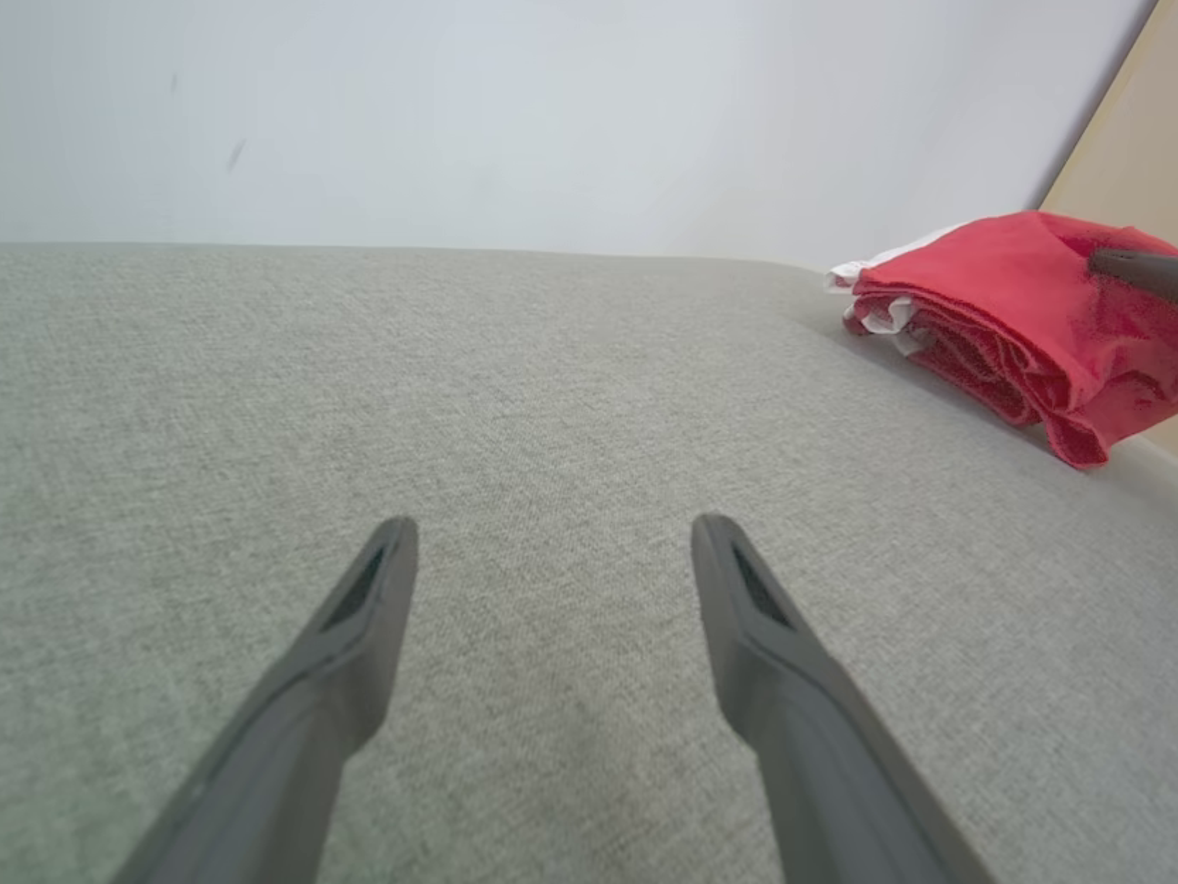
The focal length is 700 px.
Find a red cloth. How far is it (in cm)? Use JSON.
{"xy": [1083, 357], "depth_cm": 29.5}
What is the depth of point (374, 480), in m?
0.158
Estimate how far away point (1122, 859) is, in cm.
12.5
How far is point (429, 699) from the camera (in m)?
0.112
